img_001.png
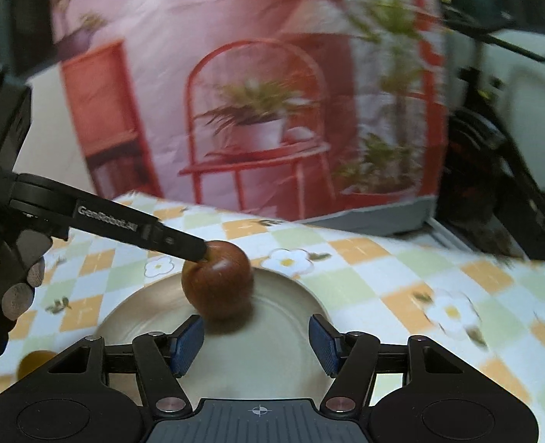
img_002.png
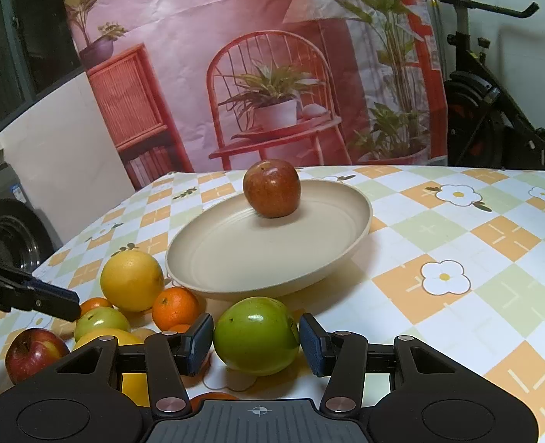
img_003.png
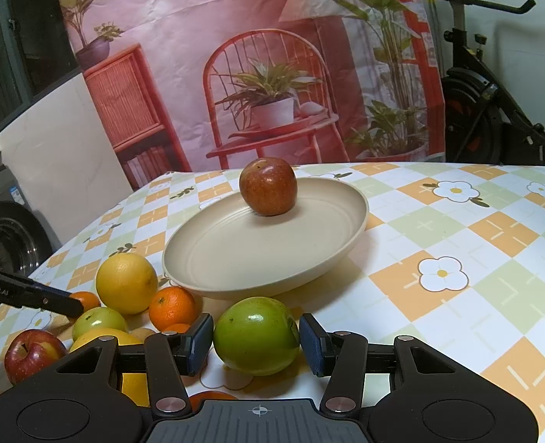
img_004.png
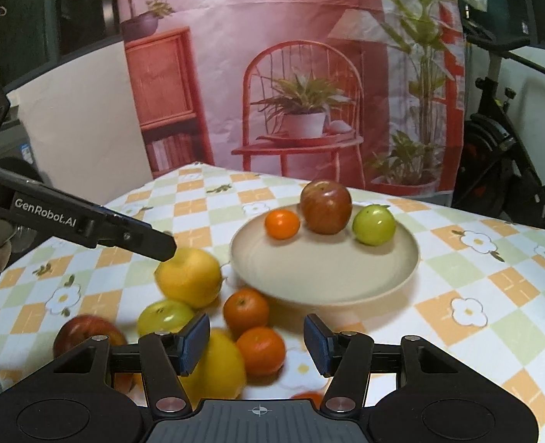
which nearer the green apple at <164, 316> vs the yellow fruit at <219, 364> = yellow fruit
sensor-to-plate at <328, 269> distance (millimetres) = 290
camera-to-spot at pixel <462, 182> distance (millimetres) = 1144
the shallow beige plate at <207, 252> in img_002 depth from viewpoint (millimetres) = 293
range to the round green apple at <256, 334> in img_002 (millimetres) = 120
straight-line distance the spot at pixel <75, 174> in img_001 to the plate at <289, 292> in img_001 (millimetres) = 1142
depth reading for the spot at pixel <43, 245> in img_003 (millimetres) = 1024
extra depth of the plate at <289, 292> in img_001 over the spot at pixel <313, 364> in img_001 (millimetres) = 56
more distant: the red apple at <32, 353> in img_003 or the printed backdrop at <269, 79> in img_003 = printed backdrop
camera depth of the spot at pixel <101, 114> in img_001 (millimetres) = 674
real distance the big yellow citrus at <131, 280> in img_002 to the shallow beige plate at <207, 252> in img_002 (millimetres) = 93
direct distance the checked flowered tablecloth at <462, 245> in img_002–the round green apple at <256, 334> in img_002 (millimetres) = 194
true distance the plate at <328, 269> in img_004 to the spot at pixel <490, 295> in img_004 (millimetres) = 182
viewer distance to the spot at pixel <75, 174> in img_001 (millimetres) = 984
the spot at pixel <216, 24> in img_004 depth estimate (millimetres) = 723
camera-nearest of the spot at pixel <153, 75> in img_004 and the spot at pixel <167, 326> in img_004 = spot at pixel <167, 326> in img_004
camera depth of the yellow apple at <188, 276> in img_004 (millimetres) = 232
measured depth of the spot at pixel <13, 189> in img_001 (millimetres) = 97
